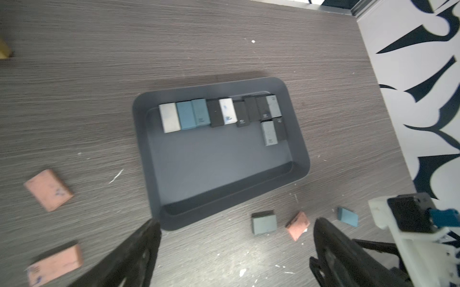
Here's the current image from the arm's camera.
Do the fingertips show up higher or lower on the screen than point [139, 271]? higher
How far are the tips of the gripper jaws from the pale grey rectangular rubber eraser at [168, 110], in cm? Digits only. 22.1
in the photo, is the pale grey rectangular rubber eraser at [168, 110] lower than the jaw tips no
